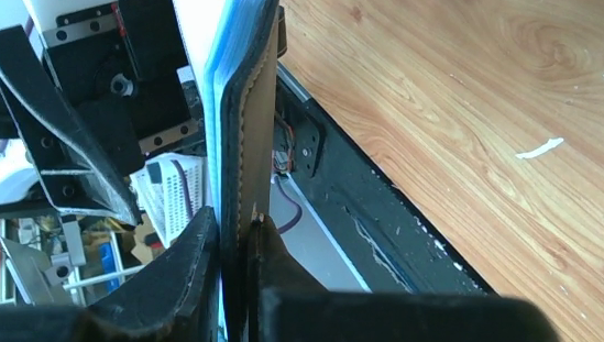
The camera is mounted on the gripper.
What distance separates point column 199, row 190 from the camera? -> 1.064 meters
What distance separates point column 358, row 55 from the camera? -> 0.443 meters
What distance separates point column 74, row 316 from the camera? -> 0.038 meters
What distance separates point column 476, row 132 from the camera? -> 0.338 meters
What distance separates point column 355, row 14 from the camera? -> 0.435 meters
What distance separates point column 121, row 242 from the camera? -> 4.068 meters
